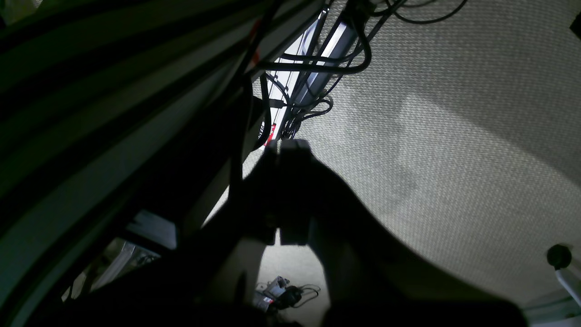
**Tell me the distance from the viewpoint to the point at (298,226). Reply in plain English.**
About 100 mm.

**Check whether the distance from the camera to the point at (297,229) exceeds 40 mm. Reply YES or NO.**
YES

